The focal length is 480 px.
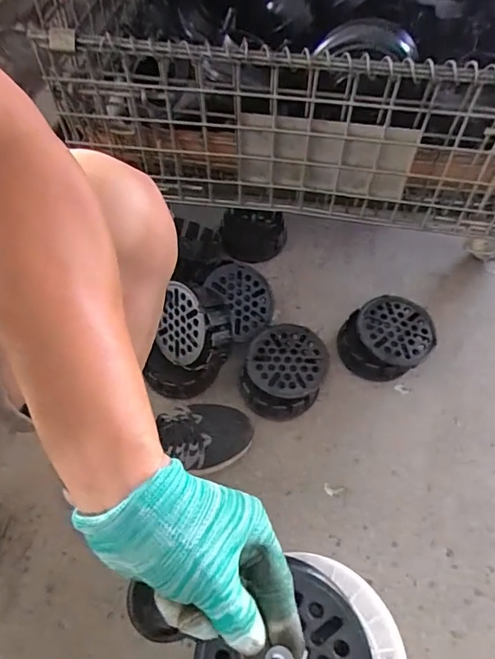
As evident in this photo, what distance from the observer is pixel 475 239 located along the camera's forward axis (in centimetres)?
76.2

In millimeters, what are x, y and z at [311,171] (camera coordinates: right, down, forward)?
(94, -231, 702)

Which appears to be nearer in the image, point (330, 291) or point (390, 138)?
point (390, 138)

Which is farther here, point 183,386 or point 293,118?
point 183,386

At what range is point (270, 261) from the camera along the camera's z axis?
92.2 centimetres

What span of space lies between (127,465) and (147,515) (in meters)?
0.030

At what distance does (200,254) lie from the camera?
85.9 centimetres

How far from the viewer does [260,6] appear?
2.263 feet

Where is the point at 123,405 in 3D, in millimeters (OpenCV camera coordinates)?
(-72, 45, 279)

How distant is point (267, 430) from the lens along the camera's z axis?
2.550ft

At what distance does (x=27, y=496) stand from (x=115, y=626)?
229 mm

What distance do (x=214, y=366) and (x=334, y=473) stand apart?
0.250m

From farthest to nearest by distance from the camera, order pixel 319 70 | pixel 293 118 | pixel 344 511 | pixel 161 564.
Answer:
pixel 344 511 → pixel 293 118 → pixel 319 70 → pixel 161 564

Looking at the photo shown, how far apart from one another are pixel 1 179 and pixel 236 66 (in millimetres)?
417

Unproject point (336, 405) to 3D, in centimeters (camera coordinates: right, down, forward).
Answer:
(14.8, 12.6, 79.4)

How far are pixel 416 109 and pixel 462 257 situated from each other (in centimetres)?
39.0

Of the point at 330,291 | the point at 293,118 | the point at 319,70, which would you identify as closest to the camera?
the point at 319,70

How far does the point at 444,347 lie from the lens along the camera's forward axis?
2.710 feet

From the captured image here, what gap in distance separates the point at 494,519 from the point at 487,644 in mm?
159

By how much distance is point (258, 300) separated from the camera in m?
0.835

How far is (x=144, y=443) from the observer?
0.923 feet

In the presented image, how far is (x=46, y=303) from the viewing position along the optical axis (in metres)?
0.279
